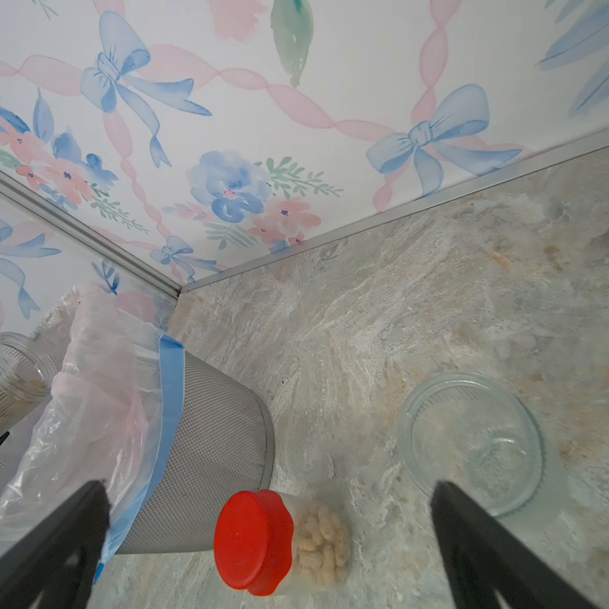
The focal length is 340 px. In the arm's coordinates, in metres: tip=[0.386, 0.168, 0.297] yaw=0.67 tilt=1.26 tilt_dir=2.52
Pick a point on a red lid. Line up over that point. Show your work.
Red lid: at (252, 534)
Going straight down, the gripper lands at: (517, 573)
Offset right in the image ≈ -0.156 m
Offset up in the image ≈ 0.022 m
Image right, in the arm's axes = (cos(yaw), sin(yaw)) = (cos(0.67), sin(0.67)) = (0.784, 0.621)
Image up, in the arm's axes = (-sin(yaw), cos(yaw)) = (-0.621, 0.784)
Move = offset right × image right + offset up × image up = -0.156 × (0.784, 0.621) + 0.022 × (-0.621, 0.784) = (-0.136, -0.080) m
Goal = tip + move = (0.386, 0.168) + (-0.136, -0.080) = (0.250, 0.088) m
Distance to move = √((-0.136)² + (-0.080)²) = 0.158 m
Already lined up (within 0.02 m)? 0.158 ≥ 0.02, so no
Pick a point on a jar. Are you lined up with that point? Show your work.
Jar: at (283, 546)
Going straight down, the gripper lands at: (517, 573)
Offset right in the image ≈ -0.138 m
Offset up in the image ≈ 0.014 m
Image right, in the arm's axes = (cos(yaw), sin(yaw)) = (cos(0.67), sin(0.67)) = (0.784, 0.621)
Image up, in the arm's axes = (-sin(yaw), cos(yaw)) = (-0.621, 0.784)
Move = offset right × image right + offset up × image up = -0.138 × (0.784, 0.621) + 0.014 × (-0.621, 0.784) = (-0.117, -0.075) m
Goal = tip + move = (0.386, 0.168) + (-0.117, -0.075) = (0.269, 0.093) m
Distance to move = √((-0.117)² + (-0.075)²) = 0.139 m
Lined up (within 0.02 m)? 0.139 ≥ 0.02, so no
